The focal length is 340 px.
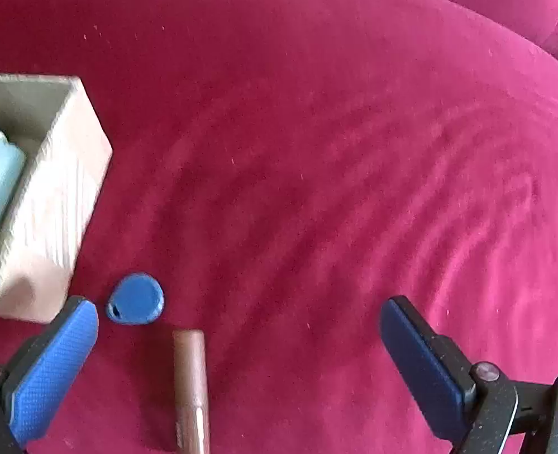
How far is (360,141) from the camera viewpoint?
0.221 metres

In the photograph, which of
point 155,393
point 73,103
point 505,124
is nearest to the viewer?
point 73,103

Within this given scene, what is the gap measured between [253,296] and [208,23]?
0.710ft

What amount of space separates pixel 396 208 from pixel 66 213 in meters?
0.193

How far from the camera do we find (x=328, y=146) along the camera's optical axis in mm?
217

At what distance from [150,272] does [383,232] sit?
137 millimetres

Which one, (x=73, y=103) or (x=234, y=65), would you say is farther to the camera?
(x=234, y=65)

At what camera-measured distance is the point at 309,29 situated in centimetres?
25.3

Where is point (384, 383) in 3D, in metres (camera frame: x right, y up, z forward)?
(0.061, -0.088, 0.172)

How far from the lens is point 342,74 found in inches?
9.44

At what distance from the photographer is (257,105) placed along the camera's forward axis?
0.220 m

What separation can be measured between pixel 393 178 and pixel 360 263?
63mm

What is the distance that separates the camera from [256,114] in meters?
0.218

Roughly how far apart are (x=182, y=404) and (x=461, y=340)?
0.543 feet

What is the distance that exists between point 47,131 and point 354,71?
0.226 m

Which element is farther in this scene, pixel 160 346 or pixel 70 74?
pixel 70 74

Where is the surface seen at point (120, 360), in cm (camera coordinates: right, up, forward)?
(-8.3, -7.4, 16.1)

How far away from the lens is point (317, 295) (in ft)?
0.609

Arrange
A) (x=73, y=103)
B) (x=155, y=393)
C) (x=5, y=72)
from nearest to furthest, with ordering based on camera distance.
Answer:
(x=73, y=103) < (x=155, y=393) < (x=5, y=72)

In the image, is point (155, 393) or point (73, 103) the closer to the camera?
point (73, 103)

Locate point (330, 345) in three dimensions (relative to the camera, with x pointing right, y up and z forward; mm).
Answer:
(29, -64, 177)

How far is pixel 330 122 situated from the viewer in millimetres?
223

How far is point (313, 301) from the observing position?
184mm
